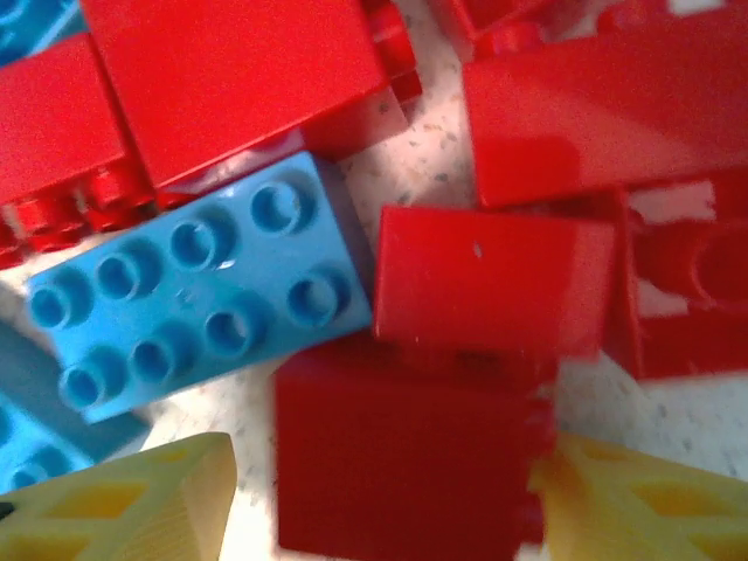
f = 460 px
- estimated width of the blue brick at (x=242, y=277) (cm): 3.0
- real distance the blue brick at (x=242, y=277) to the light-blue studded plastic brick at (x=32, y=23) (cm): 5.6
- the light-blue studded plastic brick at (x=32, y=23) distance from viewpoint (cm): 7.8
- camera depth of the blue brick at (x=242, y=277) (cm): 8.1
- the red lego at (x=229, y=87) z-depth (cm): 6.5
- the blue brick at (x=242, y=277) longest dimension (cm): 6.5
